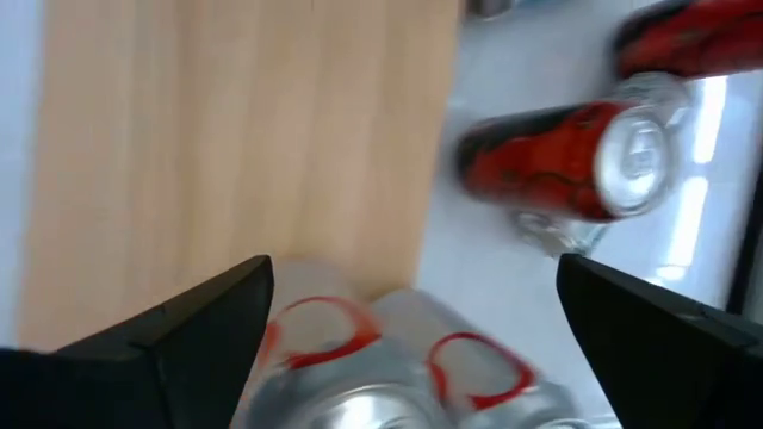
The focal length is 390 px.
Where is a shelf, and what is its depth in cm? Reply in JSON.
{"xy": [239, 142], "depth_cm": 19.4}
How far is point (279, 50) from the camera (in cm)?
19.5
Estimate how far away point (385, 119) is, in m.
0.22
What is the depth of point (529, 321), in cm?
33.6
